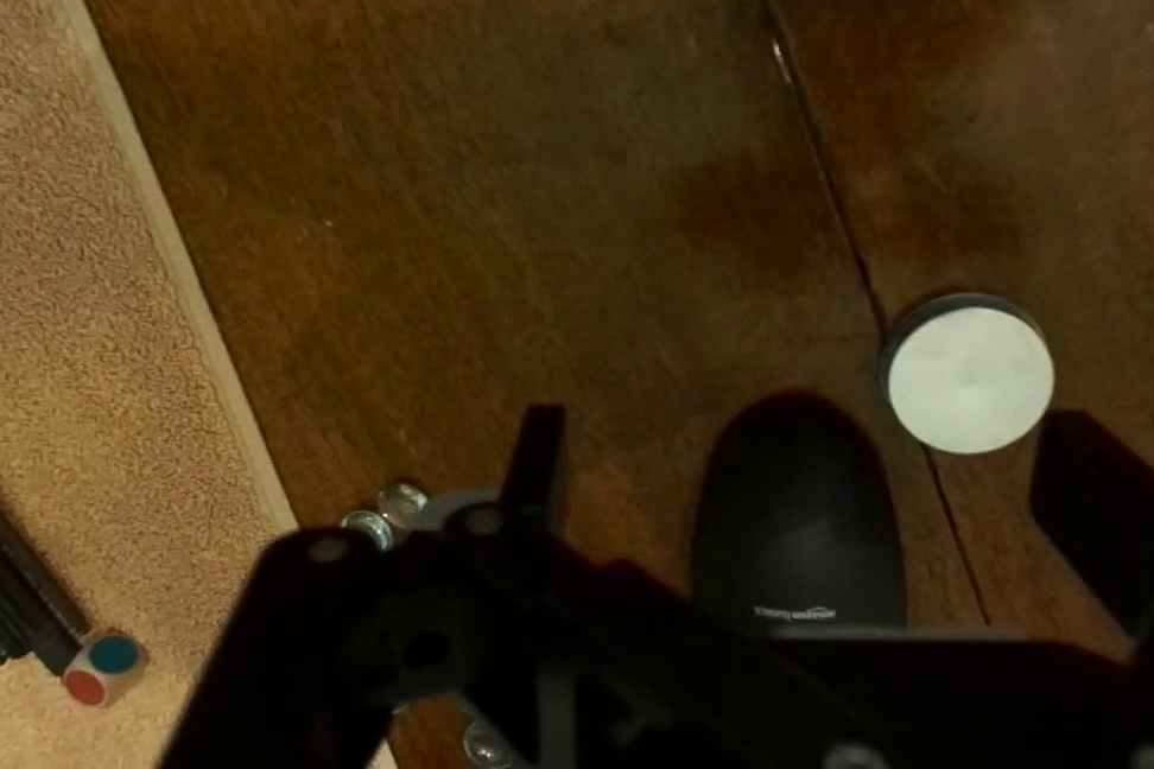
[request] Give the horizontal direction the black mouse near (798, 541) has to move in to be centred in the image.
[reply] left
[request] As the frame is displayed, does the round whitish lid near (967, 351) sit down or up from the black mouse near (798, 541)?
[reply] up
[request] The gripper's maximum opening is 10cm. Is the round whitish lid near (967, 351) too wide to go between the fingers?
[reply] no
